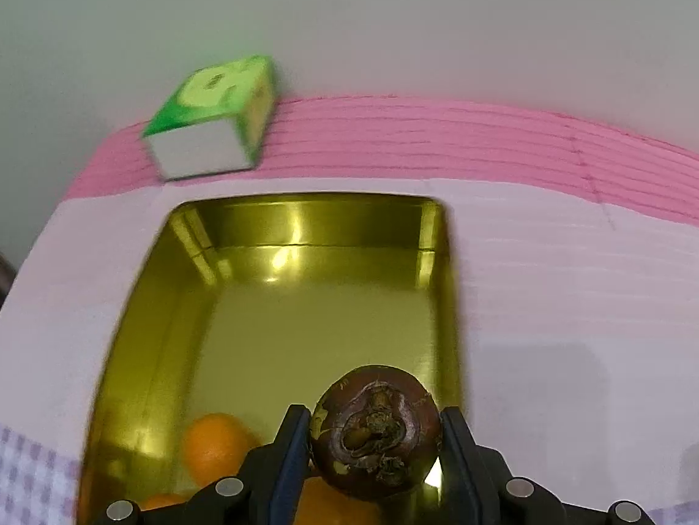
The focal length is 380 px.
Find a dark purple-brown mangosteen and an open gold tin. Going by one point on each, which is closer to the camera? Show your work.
Dark purple-brown mangosteen: at (375, 434), depth: about 10.2 cm
Open gold tin: at (273, 246), depth: about 25.0 cm
Comparison: 10.2 < 25.0
Answer: dark purple-brown mangosteen
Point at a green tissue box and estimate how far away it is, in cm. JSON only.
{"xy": [212, 117], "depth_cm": 25.0}
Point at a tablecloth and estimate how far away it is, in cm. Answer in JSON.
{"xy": [585, 295], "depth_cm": 22.7}
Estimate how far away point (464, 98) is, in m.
0.34
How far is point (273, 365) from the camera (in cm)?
20.8
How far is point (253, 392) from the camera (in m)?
0.20
